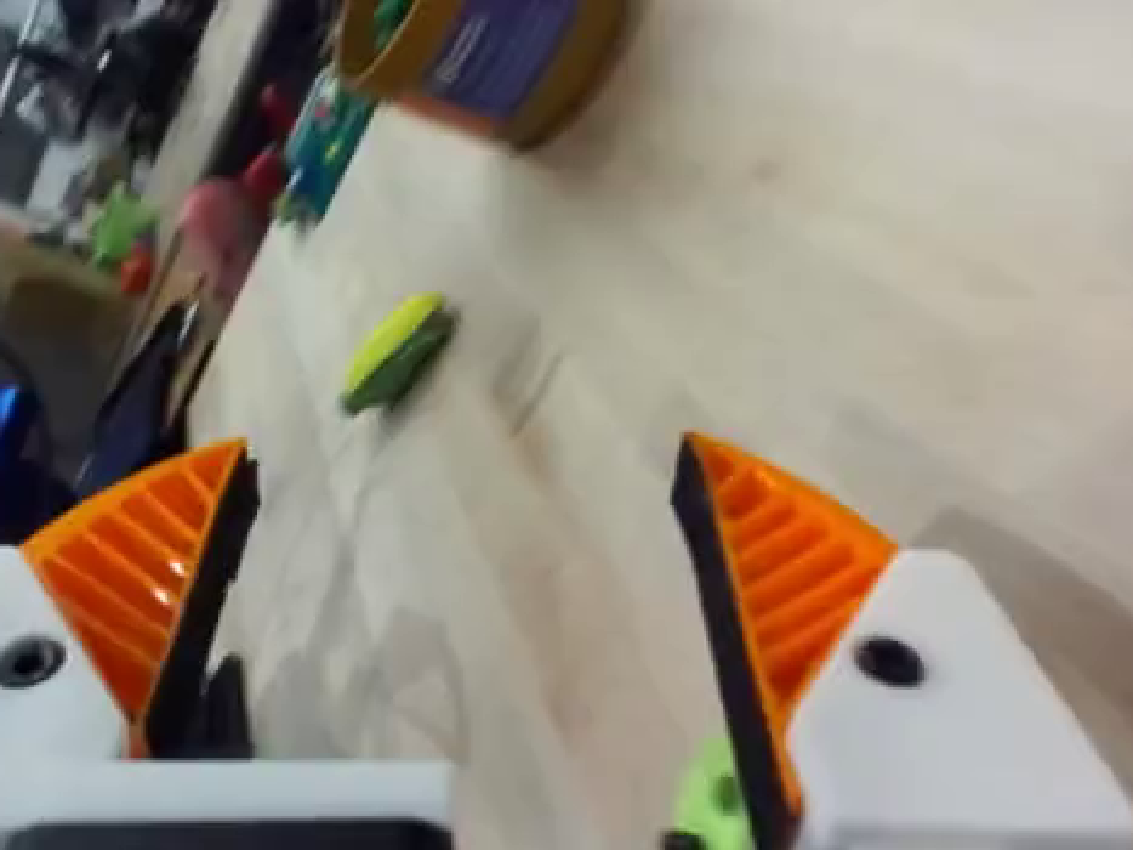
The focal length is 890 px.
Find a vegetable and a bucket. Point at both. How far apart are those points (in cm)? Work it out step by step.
Vegetable: at (396, 353), depth ≈ 49.6 cm
Bucket: at (481, 61), depth ≈ 42.8 cm
Gap across the image ≈ 14.2 cm
Depth gap = 49.6 − 42.8 = 6.8 cm
Total distance = √(gap across the image² + depth gap²) = √(14.2² + 6.8²) = 15.7 cm
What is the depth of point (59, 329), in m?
2.355
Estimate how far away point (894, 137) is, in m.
0.288
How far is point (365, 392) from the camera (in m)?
0.516
